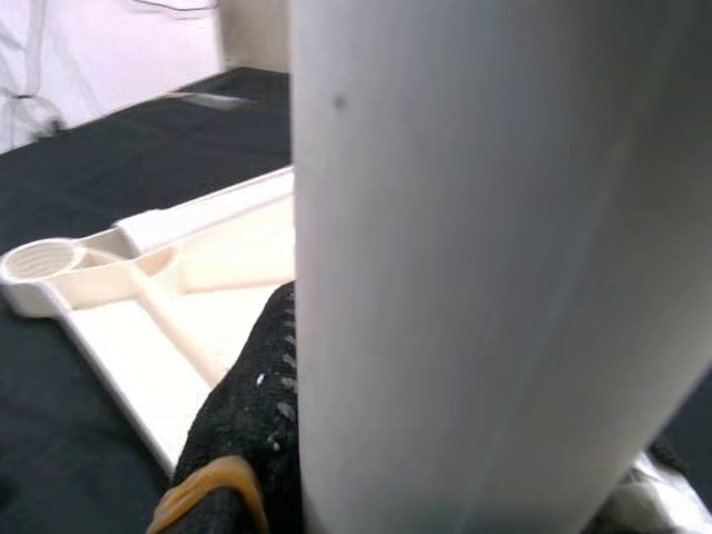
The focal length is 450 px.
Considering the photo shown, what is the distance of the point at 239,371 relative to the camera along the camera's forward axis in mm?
67

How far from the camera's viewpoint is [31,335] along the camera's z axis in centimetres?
28.8

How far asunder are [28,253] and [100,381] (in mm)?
136

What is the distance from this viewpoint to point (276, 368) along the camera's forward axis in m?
0.065

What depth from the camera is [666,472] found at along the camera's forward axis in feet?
0.210

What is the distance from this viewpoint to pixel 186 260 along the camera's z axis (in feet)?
1.051

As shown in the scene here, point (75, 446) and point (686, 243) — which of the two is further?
point (75, 446)

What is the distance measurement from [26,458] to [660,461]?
0.919ft

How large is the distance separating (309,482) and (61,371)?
273mm

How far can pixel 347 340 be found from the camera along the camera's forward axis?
60 millimetres

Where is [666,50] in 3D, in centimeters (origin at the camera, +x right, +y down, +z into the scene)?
(2.7, -1.8, 3.9)

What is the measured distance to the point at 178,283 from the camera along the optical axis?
31.6 cm

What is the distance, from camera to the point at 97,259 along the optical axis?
0.309 m

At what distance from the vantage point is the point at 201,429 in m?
0.061

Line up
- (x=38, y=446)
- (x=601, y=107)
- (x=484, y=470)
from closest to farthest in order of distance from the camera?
(x=601, y=107) → (x=484, y=470) → (x=38, y=446)

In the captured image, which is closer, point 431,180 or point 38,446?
point 431,180

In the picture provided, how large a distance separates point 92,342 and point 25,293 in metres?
0.076

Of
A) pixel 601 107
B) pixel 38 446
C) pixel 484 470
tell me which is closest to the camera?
pixel 601 107

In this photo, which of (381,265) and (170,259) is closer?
(381,265)

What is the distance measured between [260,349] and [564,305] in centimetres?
4.3

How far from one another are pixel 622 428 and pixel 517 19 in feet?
0.174

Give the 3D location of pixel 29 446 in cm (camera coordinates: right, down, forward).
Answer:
(-17.4, 9.7, 23.3)

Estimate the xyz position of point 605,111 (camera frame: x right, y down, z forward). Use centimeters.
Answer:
(2.2, -1.4, 4.1)
